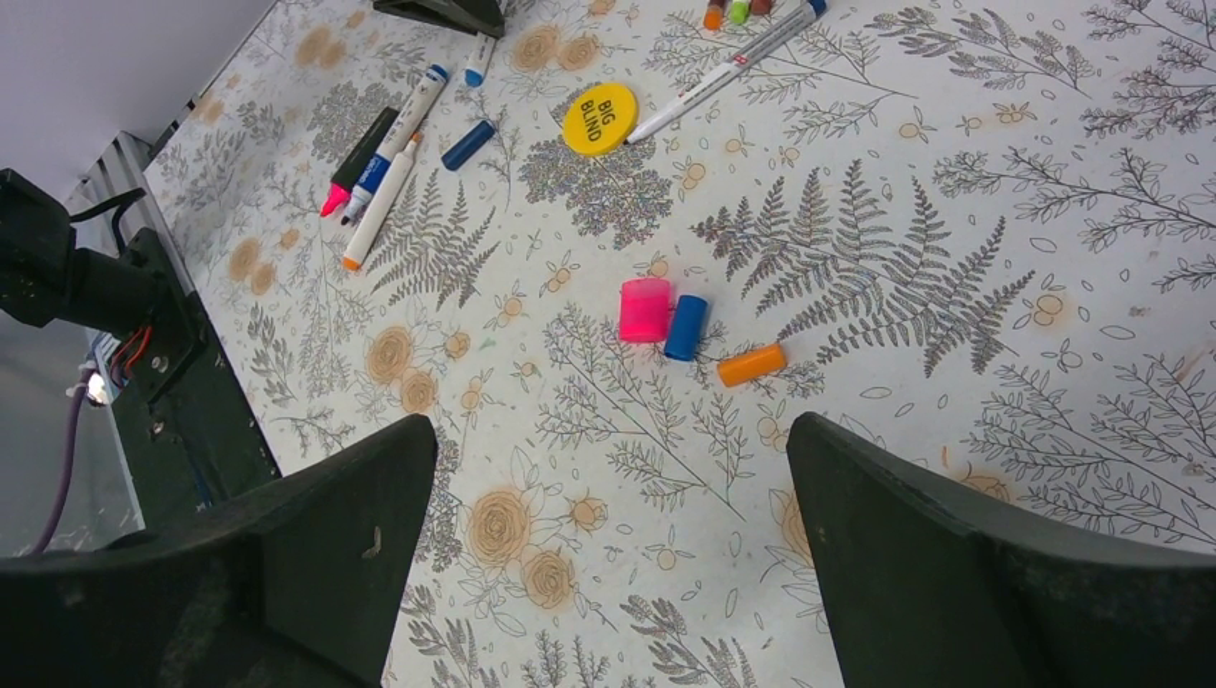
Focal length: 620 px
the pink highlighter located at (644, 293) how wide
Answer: about 0.024 m
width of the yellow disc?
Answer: about 0.050 m
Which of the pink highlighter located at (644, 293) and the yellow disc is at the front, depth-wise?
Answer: the pink highlighter
